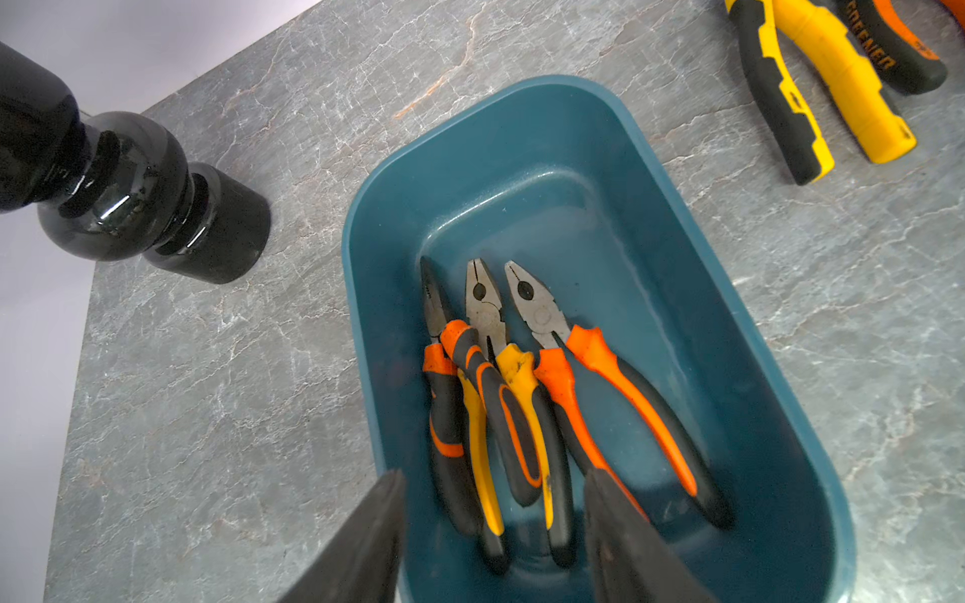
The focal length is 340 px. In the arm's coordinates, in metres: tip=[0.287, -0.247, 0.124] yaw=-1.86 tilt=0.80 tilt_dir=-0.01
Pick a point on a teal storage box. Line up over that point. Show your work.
Teal storage box: at (574, 224)
Spot straight below the gripper: (530, 453)
Gap right in the picture ≈ 0.030 m
Gap up in the picture ≈ 0.128 m
Picture right, in the arm's axes = (cos(yaw), sin(yaw)) = (cos(-1.86), sin(-1.86)) = (-0.285, -0.958)
Picture up, in the arm's axes = (-sin(yaw), cos(yaw)) = (0.958, -0.285)
Move = gap right · picture right + gap up · picture up = 0.030 · (-0.285, -0.958) + 0.128 · (0.958, -0.285) = (0.114, -0.065) m
Target = tip + move = (0.287, -0.247) + (0.114, -0.065) = (0.401, -0.312) m
Length of the move = √(0.114² + (-0.065)²) = 0.131 m
Lined up to begin with (within 0.02 m)? 0.131 ≥ 0.02, so no
